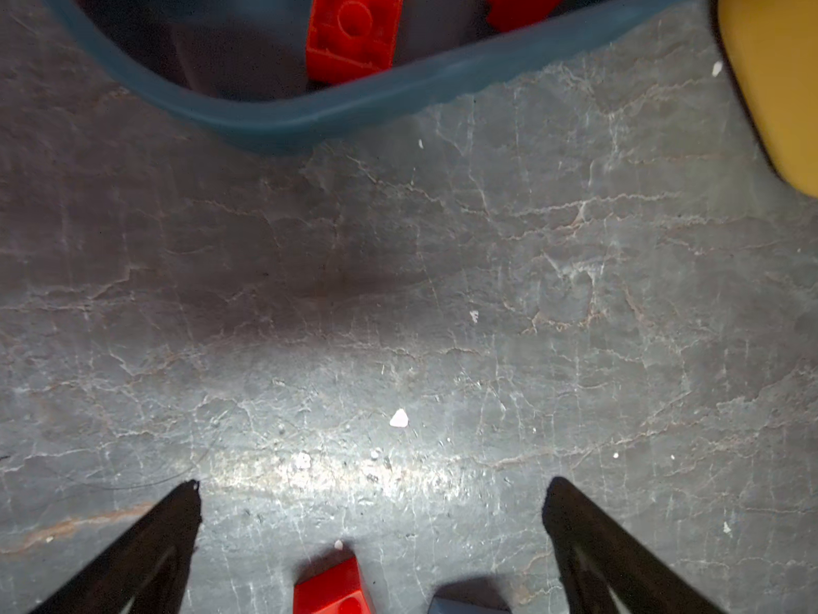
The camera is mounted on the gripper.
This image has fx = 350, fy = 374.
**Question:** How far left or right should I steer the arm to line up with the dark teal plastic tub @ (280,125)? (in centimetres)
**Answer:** 2.2 centimeters left

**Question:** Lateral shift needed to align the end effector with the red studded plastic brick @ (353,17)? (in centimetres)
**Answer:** 0.5 centimeters left

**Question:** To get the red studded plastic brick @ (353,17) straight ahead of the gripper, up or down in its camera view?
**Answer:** Up

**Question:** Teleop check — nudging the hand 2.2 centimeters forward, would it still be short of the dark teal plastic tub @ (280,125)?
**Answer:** Yes

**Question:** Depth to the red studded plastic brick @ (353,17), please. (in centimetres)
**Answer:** 13.1 centimeters

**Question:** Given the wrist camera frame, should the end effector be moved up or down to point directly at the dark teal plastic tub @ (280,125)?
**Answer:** Up

